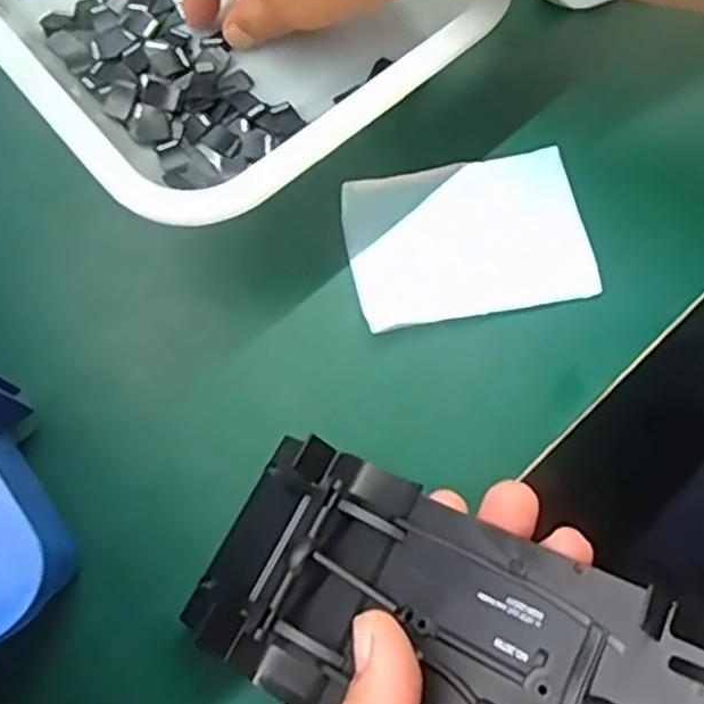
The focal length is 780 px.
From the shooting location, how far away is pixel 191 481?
12.04 inches

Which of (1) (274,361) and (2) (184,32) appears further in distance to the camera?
(2) (184,32)

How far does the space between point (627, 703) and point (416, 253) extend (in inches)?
7.16

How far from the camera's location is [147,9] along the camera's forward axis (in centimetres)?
35.2

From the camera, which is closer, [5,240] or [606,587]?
[606,587]

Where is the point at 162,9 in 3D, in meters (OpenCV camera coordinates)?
(-0.088, -0.159, 0.353)

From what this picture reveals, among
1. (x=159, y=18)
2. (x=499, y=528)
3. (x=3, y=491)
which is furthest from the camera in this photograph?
(x=159, y=18)

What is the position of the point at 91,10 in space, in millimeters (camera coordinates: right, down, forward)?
(-120, -159, 355)

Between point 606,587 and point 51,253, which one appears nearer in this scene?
point 606,587

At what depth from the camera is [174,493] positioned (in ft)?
1.00

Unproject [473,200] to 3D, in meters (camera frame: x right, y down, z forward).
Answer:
(0.053, -0.066, 0.331)

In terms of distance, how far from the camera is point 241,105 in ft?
1.11

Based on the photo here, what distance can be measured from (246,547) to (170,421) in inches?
2.26

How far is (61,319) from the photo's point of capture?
32.9cm

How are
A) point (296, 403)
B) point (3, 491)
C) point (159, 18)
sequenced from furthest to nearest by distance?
point (159, 18) > point (296, 403) > point (3, 491)

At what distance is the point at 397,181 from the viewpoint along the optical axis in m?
0.33

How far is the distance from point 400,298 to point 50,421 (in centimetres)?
14.3

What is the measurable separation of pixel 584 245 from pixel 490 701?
0.19 meters

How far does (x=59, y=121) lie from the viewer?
0.913 ft

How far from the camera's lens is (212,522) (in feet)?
0.99

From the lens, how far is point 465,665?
0.23 metres

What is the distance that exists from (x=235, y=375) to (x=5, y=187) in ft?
0.45
